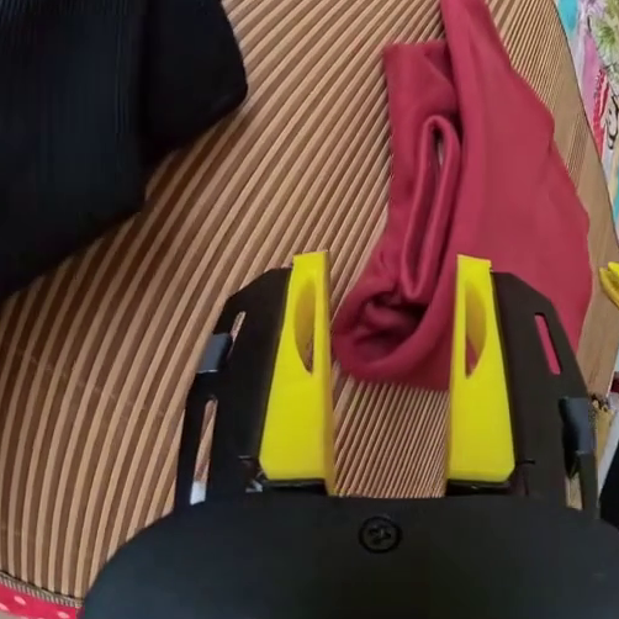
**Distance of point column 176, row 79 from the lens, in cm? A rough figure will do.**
That's 11 cm.

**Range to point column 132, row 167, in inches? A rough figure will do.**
It's about 4 in away.

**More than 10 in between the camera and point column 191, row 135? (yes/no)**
No

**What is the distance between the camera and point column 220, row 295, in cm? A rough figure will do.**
The camera is 17 cm from point column 220, row 295.

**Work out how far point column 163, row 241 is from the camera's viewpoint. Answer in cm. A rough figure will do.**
Approximately 15 cm.

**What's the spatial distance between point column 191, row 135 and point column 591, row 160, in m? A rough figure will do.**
Around 0.77 m.

